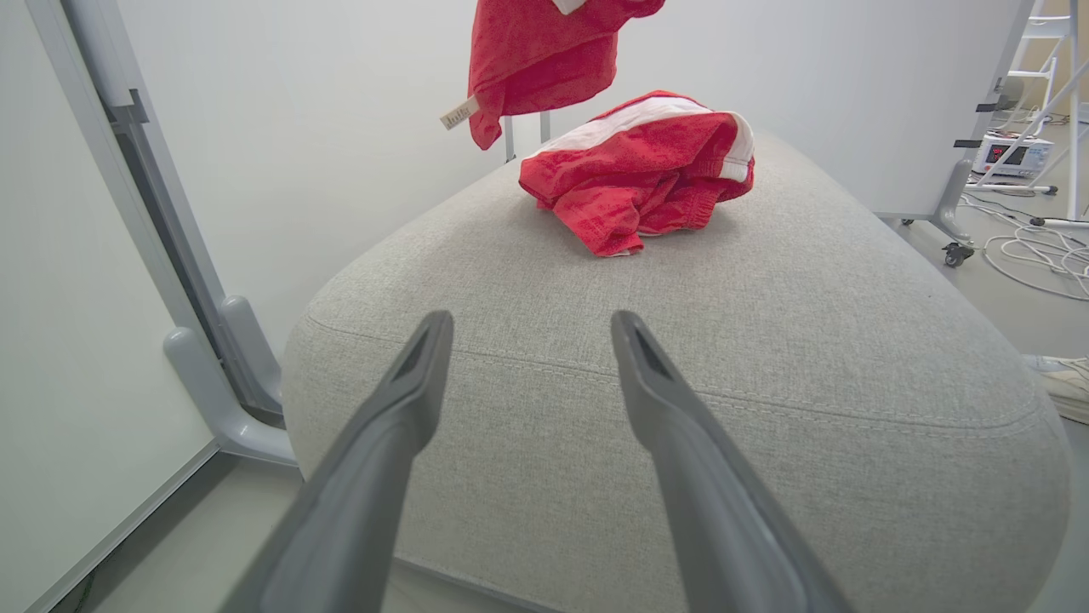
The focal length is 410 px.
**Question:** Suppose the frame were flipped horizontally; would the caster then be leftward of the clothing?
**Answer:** yes

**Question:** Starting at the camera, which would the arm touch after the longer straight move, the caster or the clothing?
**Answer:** the caster

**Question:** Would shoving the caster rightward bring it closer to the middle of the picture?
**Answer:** no

